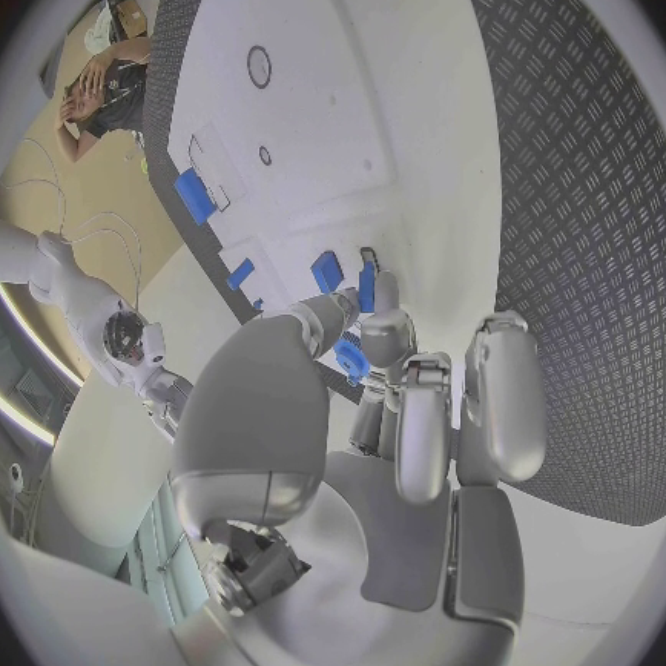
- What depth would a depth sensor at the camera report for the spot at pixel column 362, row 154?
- Approx. 8.7 centimeters.
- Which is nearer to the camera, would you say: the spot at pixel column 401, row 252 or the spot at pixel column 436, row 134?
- The spot at pixel column 436, row 134.
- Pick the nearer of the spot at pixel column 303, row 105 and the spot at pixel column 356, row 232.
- The spot at pixel column 303, row 105.
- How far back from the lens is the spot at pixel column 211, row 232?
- Approx. 33.6 centimeters.
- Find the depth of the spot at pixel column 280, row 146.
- Approx. 11.2 centimeters.
